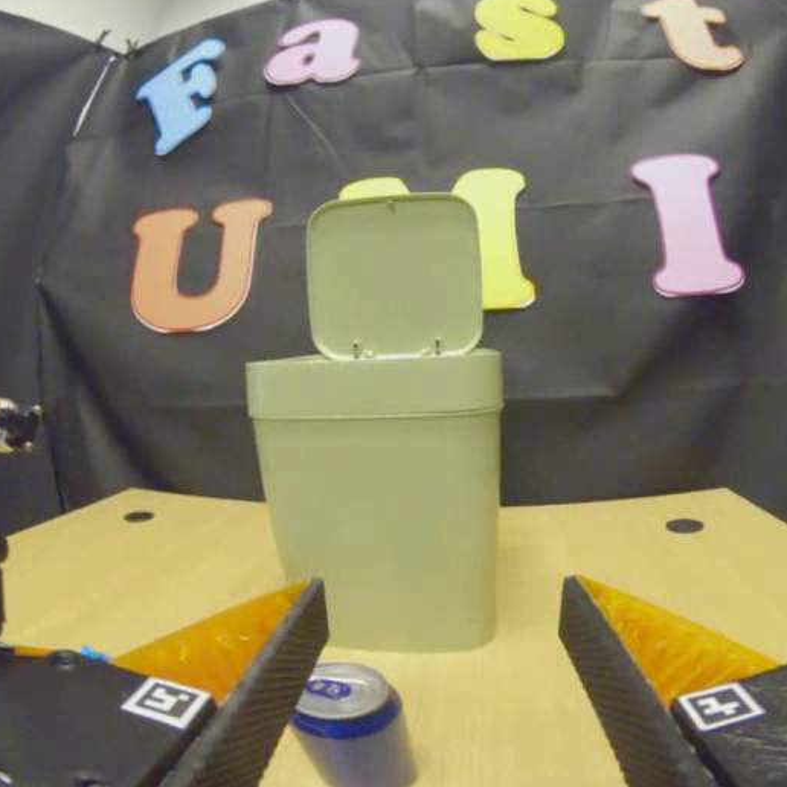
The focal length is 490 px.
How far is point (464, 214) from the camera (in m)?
0.504
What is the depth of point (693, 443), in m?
0.776
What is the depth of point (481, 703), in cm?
29.7
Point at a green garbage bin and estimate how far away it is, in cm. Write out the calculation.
Pixel: (380, 514)
Endpoints: (256, 432), (499, 416)
Size in pixels = √((499 - 256)² + (432 - 416)²) = 244 px
Actual size ≈ 18.1 cm
Depth = focal length · actual size / size in pixels = 490 · 18.1 / 244 = 36.3 cm
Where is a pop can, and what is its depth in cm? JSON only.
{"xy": [353, 725], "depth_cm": 17.2}
